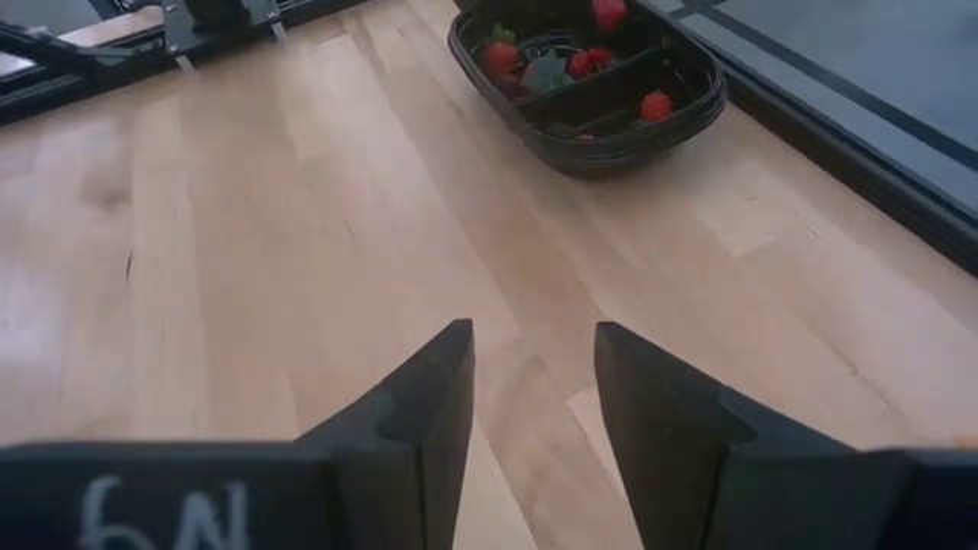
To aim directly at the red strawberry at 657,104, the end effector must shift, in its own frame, up.
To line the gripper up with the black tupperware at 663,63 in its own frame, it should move 13 cm right and 8 cm up.
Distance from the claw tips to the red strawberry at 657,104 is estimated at 33 cm.
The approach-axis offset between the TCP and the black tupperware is 33 cm.
